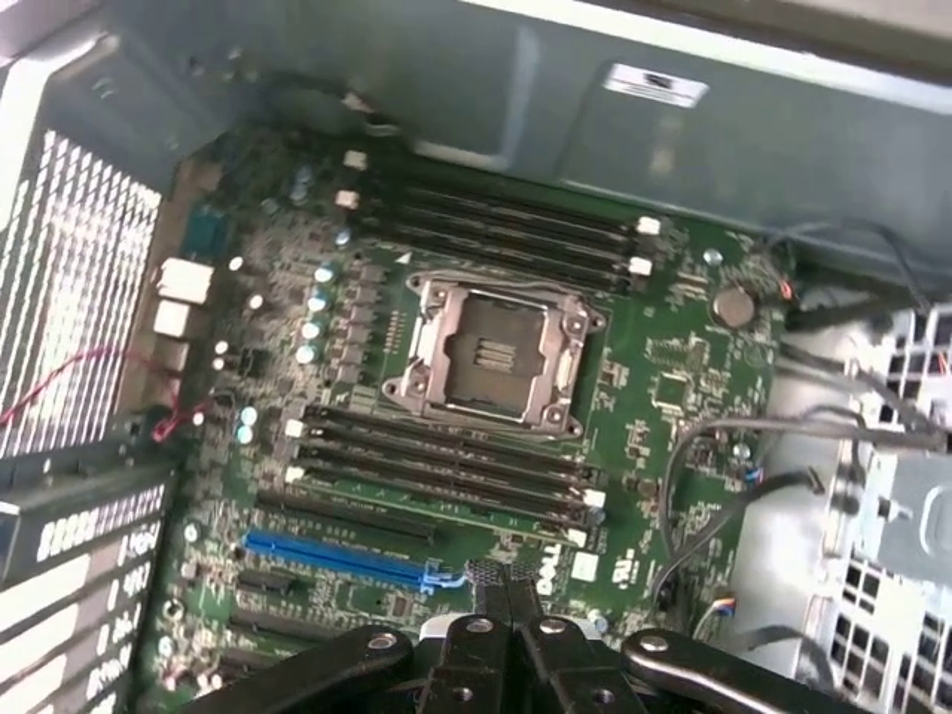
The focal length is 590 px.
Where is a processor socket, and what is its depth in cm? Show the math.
Pixel: (497, 345)
Edge pixels: (485, 420), (504, 283)
Size in pixels = sqrt((504 - 485)^2 + (420 - 283)^2) = 138 px
Physical size: about 7.0 cm
Depth = focal length * physical size / size in pixels = 590 * 7.0 / 138 = 29.9 cm
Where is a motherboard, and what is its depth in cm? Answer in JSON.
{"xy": [457, 363], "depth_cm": 29.6}
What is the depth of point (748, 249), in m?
0.30
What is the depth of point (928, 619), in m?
0.26
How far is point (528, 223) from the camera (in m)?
0.30
